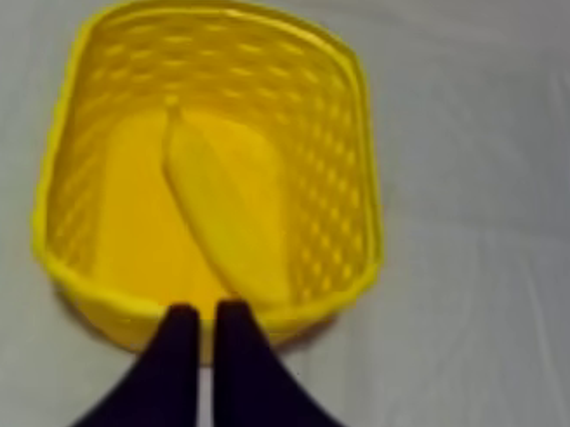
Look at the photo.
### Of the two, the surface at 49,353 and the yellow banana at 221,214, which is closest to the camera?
surface at 49,353

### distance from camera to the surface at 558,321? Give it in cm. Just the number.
47.7

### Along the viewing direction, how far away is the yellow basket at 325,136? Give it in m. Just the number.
0.443

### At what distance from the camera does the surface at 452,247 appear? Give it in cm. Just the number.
48.9

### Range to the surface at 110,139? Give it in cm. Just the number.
45.3

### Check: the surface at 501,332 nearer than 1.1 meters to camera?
yep

